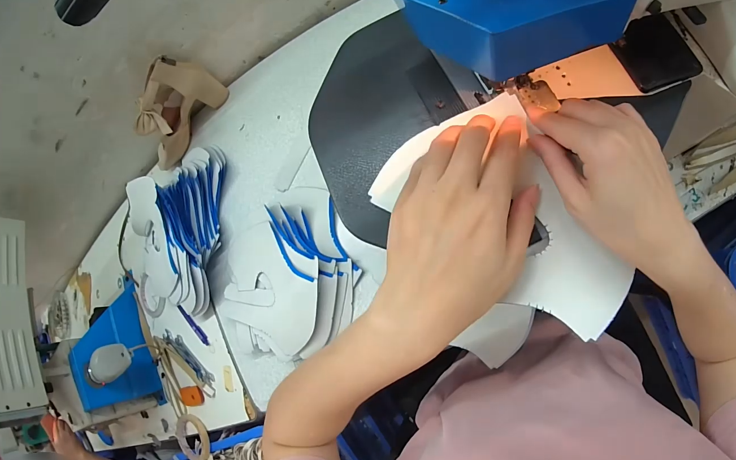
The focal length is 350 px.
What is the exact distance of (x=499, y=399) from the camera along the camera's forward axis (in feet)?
0.983

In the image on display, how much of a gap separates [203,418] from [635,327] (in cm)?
81.5

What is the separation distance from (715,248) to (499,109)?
0.619 meters

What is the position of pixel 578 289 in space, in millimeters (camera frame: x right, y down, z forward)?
(136, 38, 194)

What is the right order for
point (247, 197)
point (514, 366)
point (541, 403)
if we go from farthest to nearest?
point (247, 197) → point (514, 366) → point (541, 403)

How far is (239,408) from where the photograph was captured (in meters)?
0.513

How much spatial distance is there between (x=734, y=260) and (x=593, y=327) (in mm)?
490

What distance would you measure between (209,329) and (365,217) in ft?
1.452

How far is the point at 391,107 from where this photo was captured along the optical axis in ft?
0.842

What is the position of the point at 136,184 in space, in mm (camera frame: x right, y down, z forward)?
(-400, -80, 491)

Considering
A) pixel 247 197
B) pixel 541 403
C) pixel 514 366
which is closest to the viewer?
pixel 541 403

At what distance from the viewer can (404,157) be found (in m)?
0.238

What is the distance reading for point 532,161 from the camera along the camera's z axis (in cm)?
21.2

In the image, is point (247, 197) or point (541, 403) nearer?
point (541, 403)

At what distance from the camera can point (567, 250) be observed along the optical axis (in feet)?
0.654

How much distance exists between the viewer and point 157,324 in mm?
615

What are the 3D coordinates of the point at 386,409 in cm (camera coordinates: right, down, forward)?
(3.0, 43.6, 76.9)

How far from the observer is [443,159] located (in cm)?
19.4

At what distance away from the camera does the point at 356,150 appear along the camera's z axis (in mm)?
262

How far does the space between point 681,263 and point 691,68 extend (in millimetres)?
173

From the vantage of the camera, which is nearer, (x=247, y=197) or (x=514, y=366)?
(x=514, y=366)

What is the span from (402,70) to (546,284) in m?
0.195
